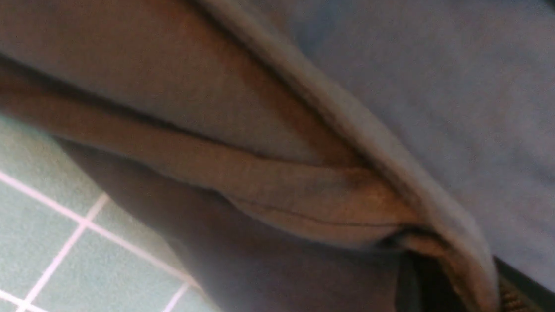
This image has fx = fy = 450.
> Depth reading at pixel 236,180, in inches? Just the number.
5.6
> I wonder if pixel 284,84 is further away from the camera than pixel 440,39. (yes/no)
No
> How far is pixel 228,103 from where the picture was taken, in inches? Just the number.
5.7
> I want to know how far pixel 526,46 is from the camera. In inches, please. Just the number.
7.5
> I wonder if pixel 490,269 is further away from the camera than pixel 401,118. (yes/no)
No
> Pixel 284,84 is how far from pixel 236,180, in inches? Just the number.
1.4
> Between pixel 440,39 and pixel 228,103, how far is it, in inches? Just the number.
3.6
